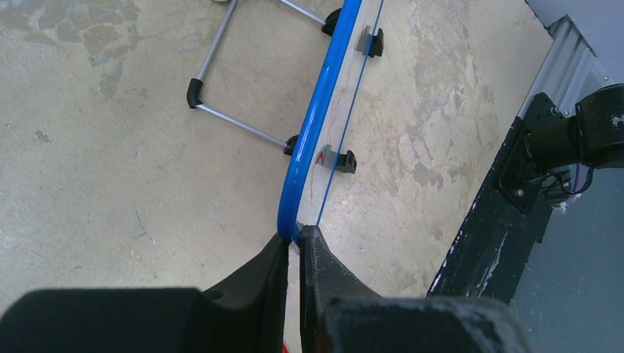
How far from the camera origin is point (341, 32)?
0.328ft

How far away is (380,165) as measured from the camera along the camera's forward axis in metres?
0.36

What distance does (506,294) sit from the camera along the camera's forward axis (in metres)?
0.39

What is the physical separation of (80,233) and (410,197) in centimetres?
31.5

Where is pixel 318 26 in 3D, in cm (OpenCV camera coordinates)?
(0.2, -17.0, 35.2)

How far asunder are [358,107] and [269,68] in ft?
0.35

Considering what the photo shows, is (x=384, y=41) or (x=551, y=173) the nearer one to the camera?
(x=384, y=41)

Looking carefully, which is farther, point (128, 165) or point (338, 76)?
point (128, 165)

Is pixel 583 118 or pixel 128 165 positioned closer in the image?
pixel 128 165

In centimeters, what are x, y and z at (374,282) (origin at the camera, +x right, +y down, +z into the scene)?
(6.0, 10.8, 32.9)

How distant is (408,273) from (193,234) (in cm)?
22.8

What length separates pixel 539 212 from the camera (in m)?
0.45

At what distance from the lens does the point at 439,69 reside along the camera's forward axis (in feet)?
1.37

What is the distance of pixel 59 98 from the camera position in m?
0.24

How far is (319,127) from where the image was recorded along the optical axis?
0.310 feet

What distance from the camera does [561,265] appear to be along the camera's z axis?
44.9 centimetres

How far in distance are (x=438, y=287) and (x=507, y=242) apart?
5.04 inches

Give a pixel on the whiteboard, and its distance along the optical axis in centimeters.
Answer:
[318,121], 9.4 centimeters
